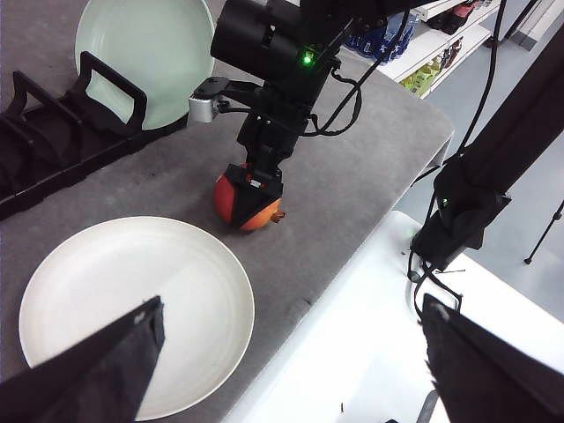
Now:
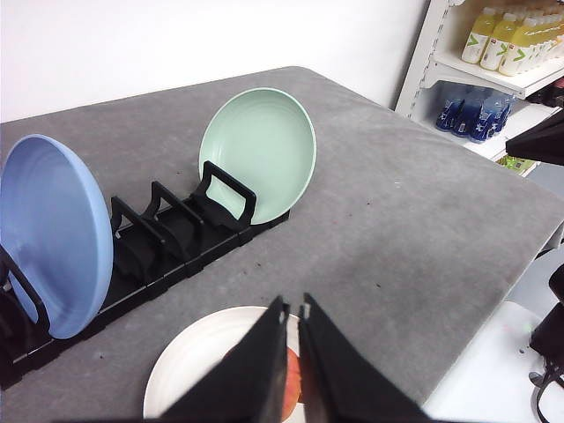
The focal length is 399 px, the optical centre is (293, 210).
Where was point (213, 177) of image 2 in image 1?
[94, 72]
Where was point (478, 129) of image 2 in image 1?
[382, 50]
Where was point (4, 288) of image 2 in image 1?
out of view
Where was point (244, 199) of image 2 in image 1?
[132, 100]
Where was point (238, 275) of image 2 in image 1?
[128, 185]
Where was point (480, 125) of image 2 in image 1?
[384, 46]
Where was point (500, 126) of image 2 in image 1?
[402, 49]
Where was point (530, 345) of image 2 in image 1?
[410, 248]
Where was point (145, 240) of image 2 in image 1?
[10, 142]
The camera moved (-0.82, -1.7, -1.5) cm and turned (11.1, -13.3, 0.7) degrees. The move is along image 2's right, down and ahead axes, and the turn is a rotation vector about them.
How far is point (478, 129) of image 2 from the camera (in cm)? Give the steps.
Match in image 1: (382, 50)
Lens distortion: small
With the camera's turn undone = (382, 50) rotated by (-11.1, 13.3, -0.7) degrees = (476, 124)
Shift in y = 124 - 129 = -5 px, too small to triangulate
Depth ≈ 177.7 cm
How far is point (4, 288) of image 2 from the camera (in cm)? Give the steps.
Match in image 1: out of view, so can't triangulate
Depth ≈ 42.5 cm
